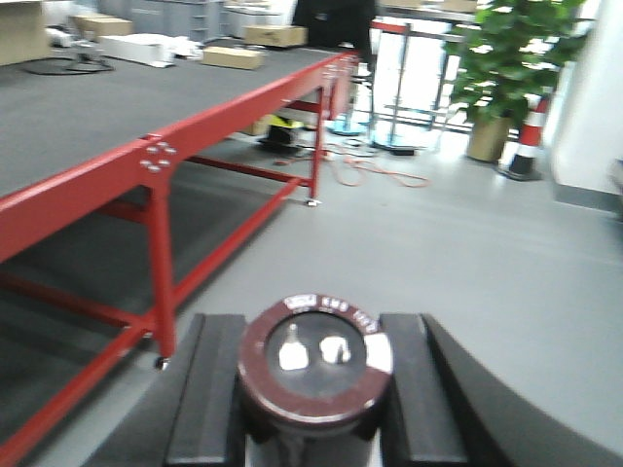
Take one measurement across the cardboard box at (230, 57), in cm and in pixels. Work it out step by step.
Physical size: about 22.0 cm
Edge pixels: (204, 55), (263, 60)
Size in pixels = sqrt((263 - 204)^2 + (60 - 55)^2) = 59 px
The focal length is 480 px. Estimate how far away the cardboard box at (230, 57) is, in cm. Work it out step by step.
Depth = focal length * physical size / size in pixels = 480 * 22.0 / 59 = 179.0 cm
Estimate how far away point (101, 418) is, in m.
1.373
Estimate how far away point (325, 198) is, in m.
2.595
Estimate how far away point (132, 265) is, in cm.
197.6
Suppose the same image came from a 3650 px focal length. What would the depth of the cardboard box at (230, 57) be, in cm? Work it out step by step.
Depth = focal length * physical size / size in pixels = 3650 * 22.0 / 59 = 1361.0 cm
